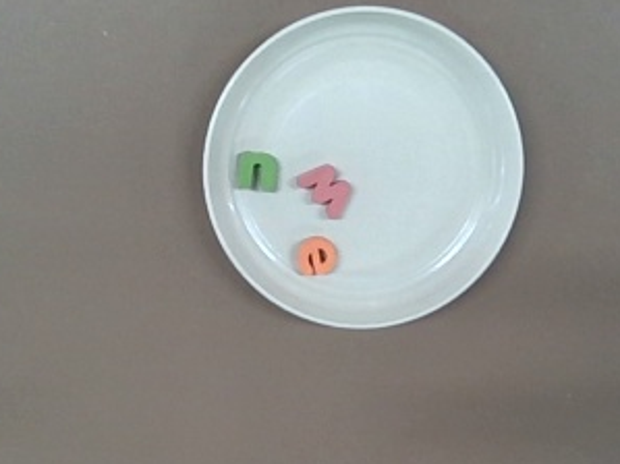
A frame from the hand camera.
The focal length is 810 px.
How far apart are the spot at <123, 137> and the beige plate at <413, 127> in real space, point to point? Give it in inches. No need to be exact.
7

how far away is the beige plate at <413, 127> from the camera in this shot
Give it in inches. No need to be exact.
20

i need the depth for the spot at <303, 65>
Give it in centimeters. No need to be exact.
51

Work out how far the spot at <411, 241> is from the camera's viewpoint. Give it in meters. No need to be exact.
0.53

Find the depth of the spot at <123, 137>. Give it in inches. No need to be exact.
21

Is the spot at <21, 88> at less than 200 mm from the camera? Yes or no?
No

